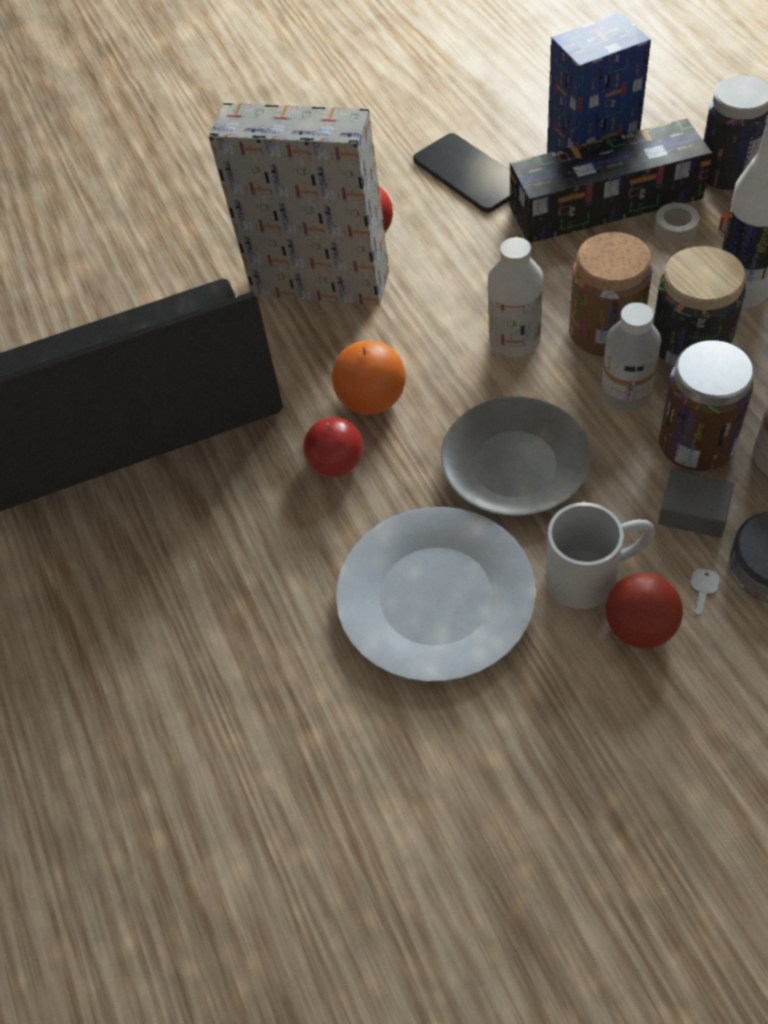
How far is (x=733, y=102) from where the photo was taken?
3.873 feet

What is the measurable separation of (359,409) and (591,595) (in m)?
0.315

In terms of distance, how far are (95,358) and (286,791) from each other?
0.418 metres

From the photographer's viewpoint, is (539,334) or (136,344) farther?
(539,334)

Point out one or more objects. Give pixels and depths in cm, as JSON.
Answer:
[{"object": "box", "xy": [596, 82], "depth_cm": 118.4}, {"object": "jar", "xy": [706, 405], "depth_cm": 96.5}]

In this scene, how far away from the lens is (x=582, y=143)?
1245 millimetres

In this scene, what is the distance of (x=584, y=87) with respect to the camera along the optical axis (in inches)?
46.56

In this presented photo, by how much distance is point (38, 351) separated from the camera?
47.75 inches

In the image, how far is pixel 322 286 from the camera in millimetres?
1209

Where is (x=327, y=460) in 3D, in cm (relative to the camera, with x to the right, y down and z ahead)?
(-5.6, -5.1, 104.5)

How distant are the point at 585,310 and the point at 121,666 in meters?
0.587

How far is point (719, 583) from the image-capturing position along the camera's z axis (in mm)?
974

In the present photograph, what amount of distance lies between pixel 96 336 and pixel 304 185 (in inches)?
12.26

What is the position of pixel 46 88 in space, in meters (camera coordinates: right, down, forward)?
(-0.490, -0.615, 1.528)

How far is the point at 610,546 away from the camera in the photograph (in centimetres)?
96.8

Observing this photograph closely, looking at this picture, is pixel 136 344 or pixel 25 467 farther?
pixel 25 467

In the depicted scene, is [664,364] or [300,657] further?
[664,364]

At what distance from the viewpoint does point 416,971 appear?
81.3 centimetres
